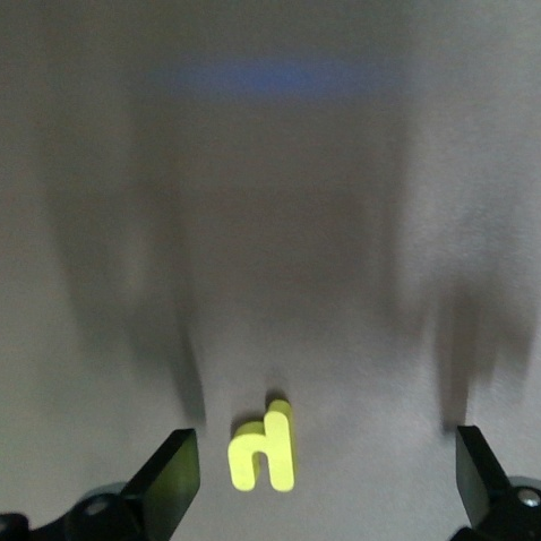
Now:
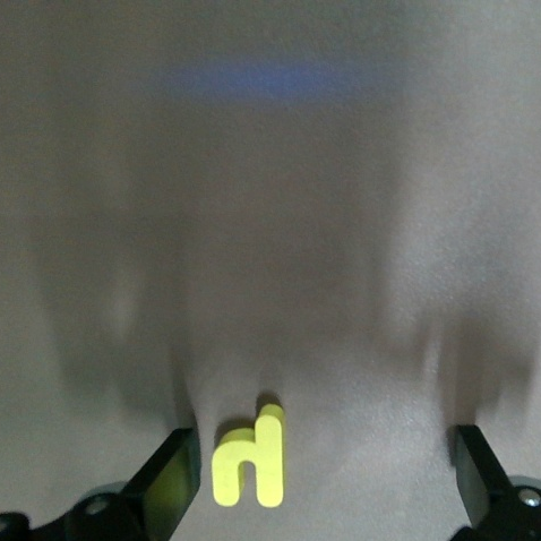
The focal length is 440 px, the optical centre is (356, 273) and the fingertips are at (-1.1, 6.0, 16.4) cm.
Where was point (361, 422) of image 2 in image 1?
[363, 414]
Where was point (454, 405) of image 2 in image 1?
[450, 392]
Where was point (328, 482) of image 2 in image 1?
[336, 468]
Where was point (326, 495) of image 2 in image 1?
[334, 479]
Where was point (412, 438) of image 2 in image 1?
[411, 428]
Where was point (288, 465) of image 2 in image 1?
[297, 454]
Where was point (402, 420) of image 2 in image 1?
[401, 411]
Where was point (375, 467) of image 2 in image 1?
[378, 455]
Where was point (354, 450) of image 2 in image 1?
[358, 440]
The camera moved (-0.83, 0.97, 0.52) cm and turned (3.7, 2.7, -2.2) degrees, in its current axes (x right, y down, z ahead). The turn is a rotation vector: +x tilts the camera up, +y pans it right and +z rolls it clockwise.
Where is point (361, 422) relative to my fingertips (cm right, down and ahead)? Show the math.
Same point in image 1: (363, 414)
Lens distortion: small
Corrected for the turn = (363, 414) rotated by (-3.7, -2.7, 2.2) degrees = (336, 446)
Disparity in x = 336 - 361 = -25 px
Pixels from centre = 336 - 356 = -20 px
Depth = (focal length * move right - pixels from centre * move ahead) / disparity = (440 * (-0.83) - (-20) * 0.52) / (-25) = (-365.2 - (-10.4)) / (-25) = -354.8 / (-25) = 14.2 cm
Right of the camera = (x - centre x) * depth / focal length = (361 - 356) * 14.2 / 440 = 0.2 cm
Down from the camera = (y - centre y) * depth / focal length = (422 - 273) * 14.2 / 440 = 4.8 cm
Offset = (right, down, depth) - fingertips = (0.2, 4.8, 14.2) - (-1.1, 6.0, 16.4) = (1.3, -1.2, -2.2) cm
Between the fingers? maybe
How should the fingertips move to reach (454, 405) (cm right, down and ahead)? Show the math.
Same point in image 1: (450, 392)
Lens distortion: small
Corrected for the turn = (450, 392) rotated by (-3.7, -2.7, 2.2) degrees = (425, 425)
Disparity in x = 425 - 454 = -29 px
Pixels from centre = 425 - 356 = 69 px
Depth = (focal length * move right - pixels from centre * move ahead) / disparity = (440 * (-0.83) - 69 * 0.52) / (-29) = (-365.2 - 35.88) / (-29) = -401.08 / (-29) = 13.8 cm
Right of the camera = (x - centre x) * depth / focal length = (454 - 356) * 13.8 / 440 = 3.1 cm
Down from the camera = (y - centre y) * depth / focal length = (405 - 273) * 13.8 / 440 = 4.1 cm
Offset = (right, down, depth) - fingertips = (3.1, 4.1, 13.8) - (-1.1, 6.0, 16.4) = (4.2, -1.9, -2.6) cm
Between the fingers? no
